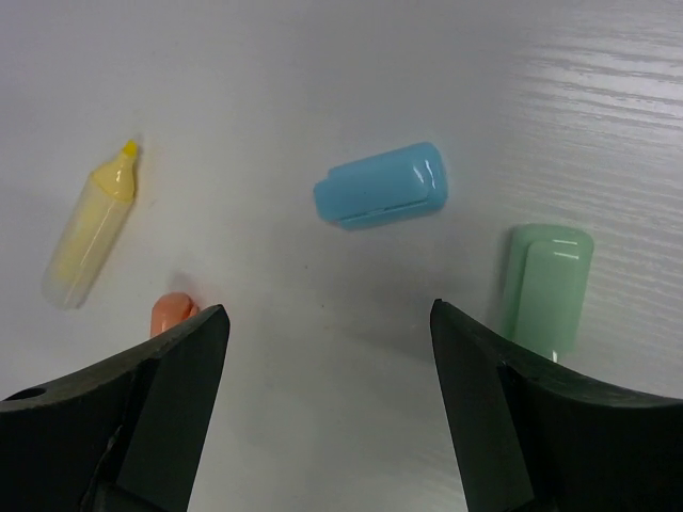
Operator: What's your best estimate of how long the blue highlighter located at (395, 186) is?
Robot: 4.6cm.
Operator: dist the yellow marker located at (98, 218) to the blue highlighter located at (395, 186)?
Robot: 14.7cm.
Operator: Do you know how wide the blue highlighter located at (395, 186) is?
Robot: 2.5cm.
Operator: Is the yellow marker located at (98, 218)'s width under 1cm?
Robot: No.
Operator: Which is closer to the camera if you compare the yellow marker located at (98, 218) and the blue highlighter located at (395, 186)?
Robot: The blue highlighter.
